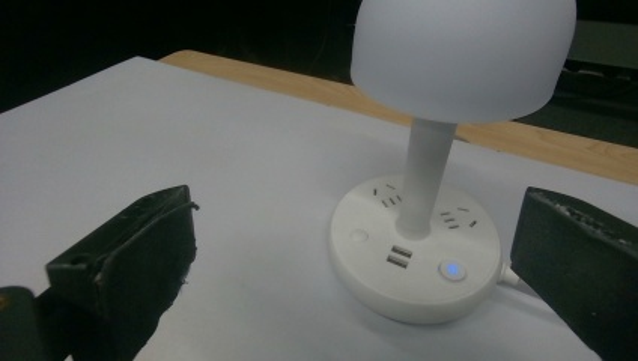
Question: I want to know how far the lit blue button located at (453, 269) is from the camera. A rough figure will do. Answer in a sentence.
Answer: Relative to the camera, the lit blue button located at (453, 269) sits at a depth of 20 centimeters.

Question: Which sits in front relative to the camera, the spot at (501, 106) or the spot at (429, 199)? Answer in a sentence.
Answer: Comparing the spot at (501, 106) and the spot at (429, 199), the smaller distance from the camera belongs to the spot at (501, 106).

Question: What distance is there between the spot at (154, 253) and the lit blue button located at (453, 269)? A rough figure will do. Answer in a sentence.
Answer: distance from the spot at (154, 253) to the lit blue button located at (453, 269) is roughly 18 centimeters

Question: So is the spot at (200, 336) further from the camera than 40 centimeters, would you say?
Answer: no

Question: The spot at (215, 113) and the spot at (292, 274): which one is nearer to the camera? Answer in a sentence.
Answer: Comparing how far the spot at (215, 113) and the spot at (292, 274) are from the camera, the nearer is the spot at (292, 274).

